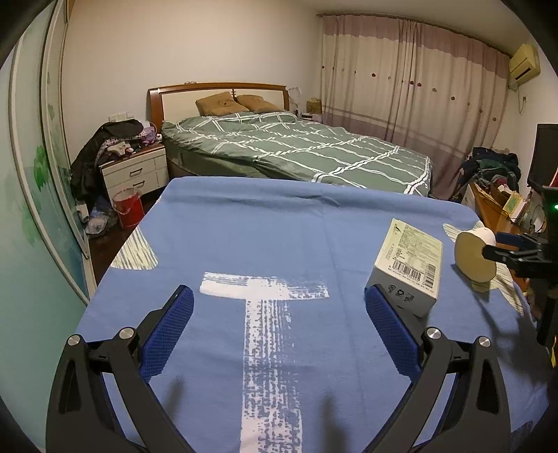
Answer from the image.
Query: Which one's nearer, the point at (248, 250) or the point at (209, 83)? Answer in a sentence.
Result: The nearer to the camera, of the point at (248, 250) and the point at (209, 83), is the point at (248, 250).
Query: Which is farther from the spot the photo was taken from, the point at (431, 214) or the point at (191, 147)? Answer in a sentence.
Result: Of the point at (431, 214) and the point at (191, 147), the more distant from the viewpoint is the point at (191, 147).
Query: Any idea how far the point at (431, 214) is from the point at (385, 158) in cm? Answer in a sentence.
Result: The 3D distance between the point at (431, 214) and the point at (385, 158) comes to 123 cm.
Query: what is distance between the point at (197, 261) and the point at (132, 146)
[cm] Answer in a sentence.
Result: Taking depth into account, the point at (197, 261) and the point at (132, 146) are 174 cm apart.
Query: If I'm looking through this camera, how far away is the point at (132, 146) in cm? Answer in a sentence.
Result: The range from the camera to the point at (132, 146) is 136 cm.
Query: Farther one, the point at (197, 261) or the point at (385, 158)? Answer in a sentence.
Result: Of the point at (197, 261) and the point at (385, 158), the camera is farther from the point at (385, 158).
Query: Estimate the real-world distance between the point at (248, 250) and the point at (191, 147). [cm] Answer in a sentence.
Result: The direct distance between the point at (248, 250) and the point at (191, 147) works out to 136 cm.
